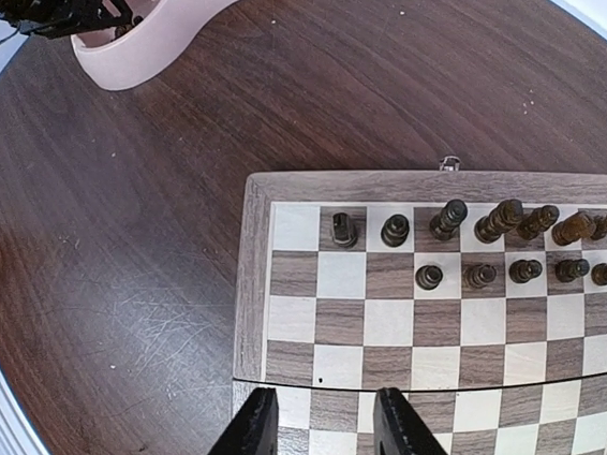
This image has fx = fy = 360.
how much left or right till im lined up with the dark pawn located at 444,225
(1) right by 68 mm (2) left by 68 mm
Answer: (1)
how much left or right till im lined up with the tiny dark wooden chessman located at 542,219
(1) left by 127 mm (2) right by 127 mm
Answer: (2)
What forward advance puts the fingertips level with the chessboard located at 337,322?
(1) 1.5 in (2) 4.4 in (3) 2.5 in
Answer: (2)
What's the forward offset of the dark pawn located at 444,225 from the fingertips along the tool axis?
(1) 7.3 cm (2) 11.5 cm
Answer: (2)
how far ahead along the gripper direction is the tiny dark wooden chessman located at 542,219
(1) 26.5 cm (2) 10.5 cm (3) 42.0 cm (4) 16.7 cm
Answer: (2)
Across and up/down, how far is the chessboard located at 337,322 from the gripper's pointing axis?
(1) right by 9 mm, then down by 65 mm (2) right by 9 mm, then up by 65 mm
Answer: (1)
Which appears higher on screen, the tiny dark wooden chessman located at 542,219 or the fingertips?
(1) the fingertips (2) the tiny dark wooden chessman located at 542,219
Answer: (2)
